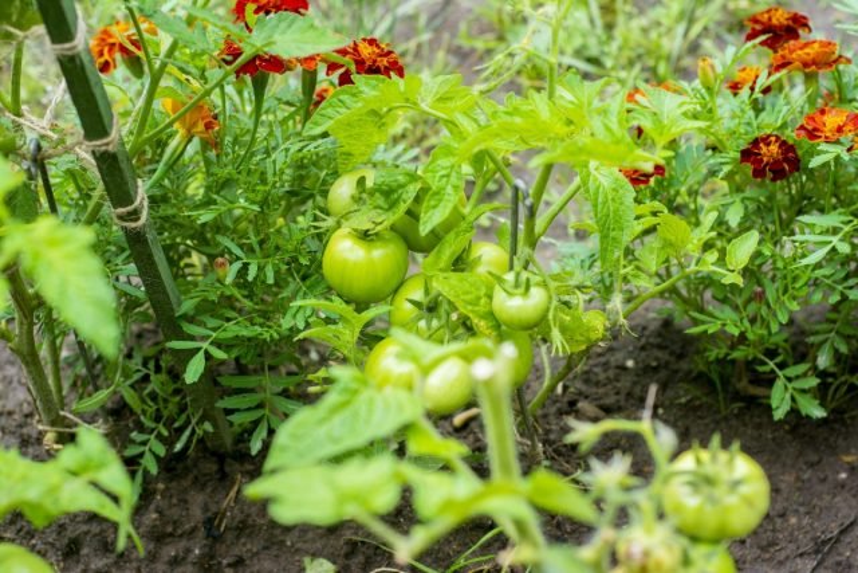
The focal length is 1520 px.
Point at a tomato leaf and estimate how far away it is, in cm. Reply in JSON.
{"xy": [341, 422], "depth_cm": 81.9}
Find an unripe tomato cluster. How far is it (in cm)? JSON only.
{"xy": [418, 298], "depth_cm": 106.7}
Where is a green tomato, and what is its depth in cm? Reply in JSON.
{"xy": [716, 494], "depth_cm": 81.4}
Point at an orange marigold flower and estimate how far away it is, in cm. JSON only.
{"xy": [366, 61], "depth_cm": 111.2}
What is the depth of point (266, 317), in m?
1.175
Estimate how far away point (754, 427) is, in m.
1.289
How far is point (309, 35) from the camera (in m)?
0.994
